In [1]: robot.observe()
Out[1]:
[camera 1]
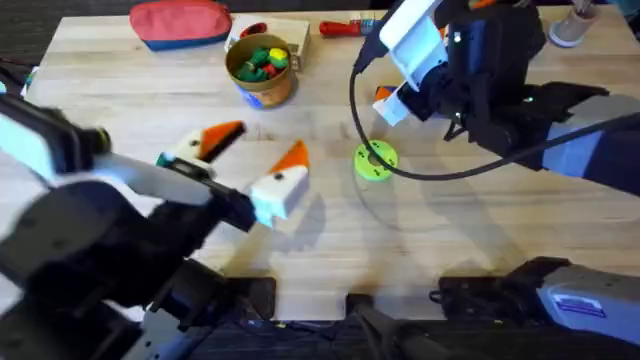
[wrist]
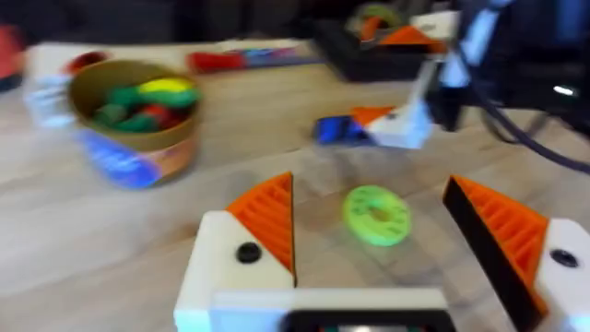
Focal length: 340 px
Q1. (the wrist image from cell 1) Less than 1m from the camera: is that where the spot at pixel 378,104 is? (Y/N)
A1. Y

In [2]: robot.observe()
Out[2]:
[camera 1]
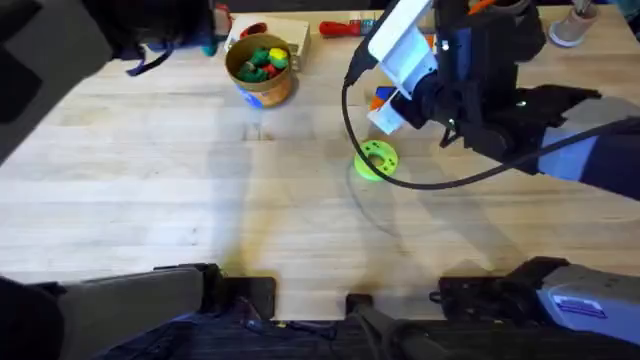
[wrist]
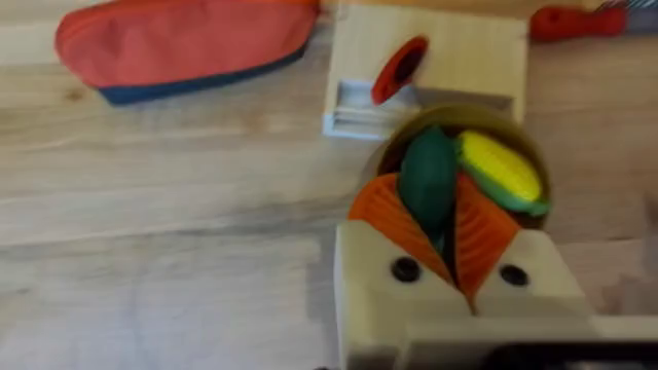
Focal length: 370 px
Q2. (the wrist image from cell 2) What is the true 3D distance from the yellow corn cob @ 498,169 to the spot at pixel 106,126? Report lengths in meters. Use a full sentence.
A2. A string stretched from the yellow corn cob @ 498,169 to the spot at pixel 106,126 would measure 0.40m.

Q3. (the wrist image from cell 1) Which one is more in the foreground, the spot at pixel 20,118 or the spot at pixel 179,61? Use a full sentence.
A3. Depth-wise, of the spot at pixel 20,118 and the spot at pixel 179,61, the nearer is the spot at pixel 20,118.

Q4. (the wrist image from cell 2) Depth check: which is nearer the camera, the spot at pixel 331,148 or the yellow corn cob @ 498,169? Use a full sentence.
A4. Between the spot at pixel 331,148 and the yellow corn cob @ 498,169, the one closer to the camera is the yellow corn cob @ 498,169.

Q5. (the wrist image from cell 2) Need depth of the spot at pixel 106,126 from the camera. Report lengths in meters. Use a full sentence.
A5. The picture puts the spot at pixel 106,126 at a depth of 0.41m.

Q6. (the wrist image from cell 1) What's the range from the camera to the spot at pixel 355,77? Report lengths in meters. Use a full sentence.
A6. As far as I can tell, the spot at pixel 355,77 is 0.68m from the camera.

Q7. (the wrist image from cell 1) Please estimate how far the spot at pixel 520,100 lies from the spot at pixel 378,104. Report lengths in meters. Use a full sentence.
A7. The spot at pixel 378,104 lies at a distance from the spot at pixel 520,100 of about 0.36m.

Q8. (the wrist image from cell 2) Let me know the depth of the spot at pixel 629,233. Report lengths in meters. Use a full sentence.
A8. As far as I can tell, the spot at pixel 629,233 is 0.40m from the camera.

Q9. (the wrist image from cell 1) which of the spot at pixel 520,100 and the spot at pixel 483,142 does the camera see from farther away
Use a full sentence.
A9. Between the spot at pixel 483,142 and the spot at pixel 520,100, the one that lies farther from the camera is the spot at pixel 483,142.

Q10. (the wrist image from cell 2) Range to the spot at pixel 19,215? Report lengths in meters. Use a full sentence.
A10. The range from the camera to the spot at pixel 19,215 is 0.37m.

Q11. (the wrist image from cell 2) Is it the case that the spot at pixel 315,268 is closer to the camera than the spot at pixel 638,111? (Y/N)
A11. Y

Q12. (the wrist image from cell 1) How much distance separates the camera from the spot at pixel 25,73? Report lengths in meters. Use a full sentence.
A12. Looking through the camera, the spot at pixel 25,73 is about 0.48m away.

